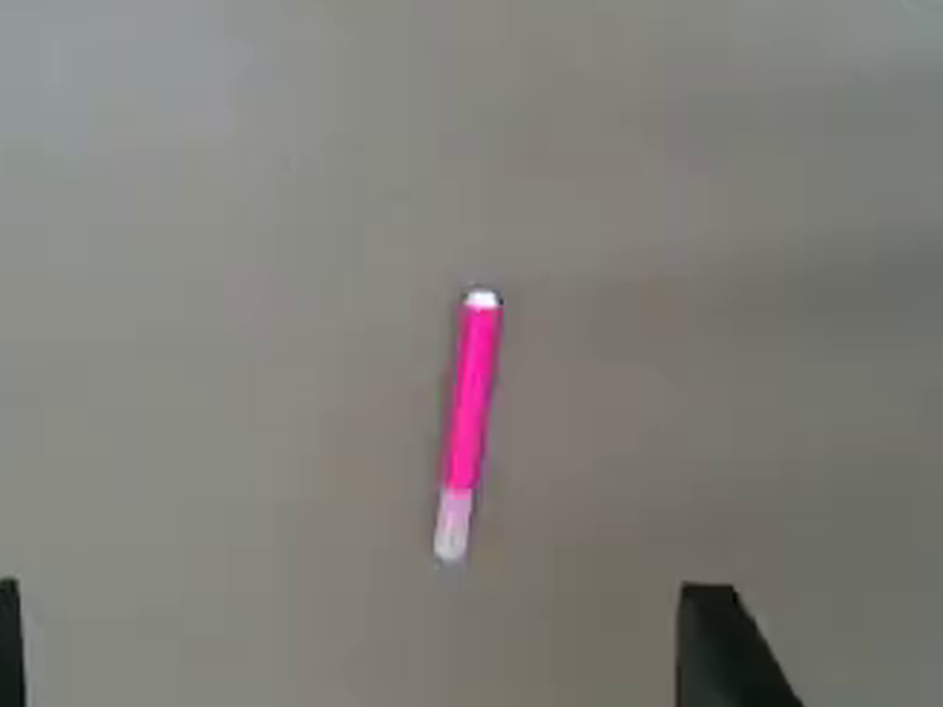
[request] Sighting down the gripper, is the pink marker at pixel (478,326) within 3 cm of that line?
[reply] nope
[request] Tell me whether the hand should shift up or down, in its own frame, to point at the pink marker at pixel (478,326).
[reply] down
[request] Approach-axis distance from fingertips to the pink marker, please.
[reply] 36.8 cm
